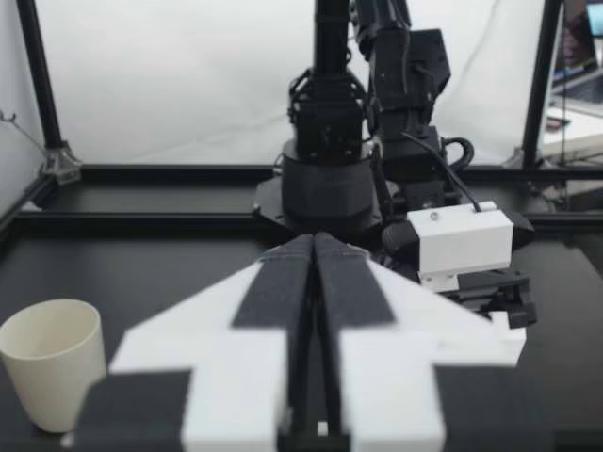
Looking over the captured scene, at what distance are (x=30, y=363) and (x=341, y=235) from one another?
1.261 feet

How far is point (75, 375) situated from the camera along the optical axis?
0.465 meters

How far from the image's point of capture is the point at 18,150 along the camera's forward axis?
838 mm

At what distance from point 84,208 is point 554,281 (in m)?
0.627

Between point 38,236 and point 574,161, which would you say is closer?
point 38,236

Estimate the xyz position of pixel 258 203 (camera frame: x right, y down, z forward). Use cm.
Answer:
(-8.3, -2.6, 80.3)

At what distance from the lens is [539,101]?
0.902 m

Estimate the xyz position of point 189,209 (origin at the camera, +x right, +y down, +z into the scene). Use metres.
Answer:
(-0.183, -0.019, 0.844)

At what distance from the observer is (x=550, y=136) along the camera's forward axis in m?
1.092

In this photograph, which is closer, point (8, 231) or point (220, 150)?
point (8, 231)

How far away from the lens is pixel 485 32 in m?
0.918

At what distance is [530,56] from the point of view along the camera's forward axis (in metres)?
0.901

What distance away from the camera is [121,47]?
0.929m

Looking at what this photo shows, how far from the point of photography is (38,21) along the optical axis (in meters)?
0.866

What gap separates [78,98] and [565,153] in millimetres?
811

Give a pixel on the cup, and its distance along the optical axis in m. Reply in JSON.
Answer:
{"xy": [52, 362], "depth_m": 0.447}

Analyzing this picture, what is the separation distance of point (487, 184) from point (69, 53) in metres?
0.666

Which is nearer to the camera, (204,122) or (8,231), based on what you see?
(8,231)
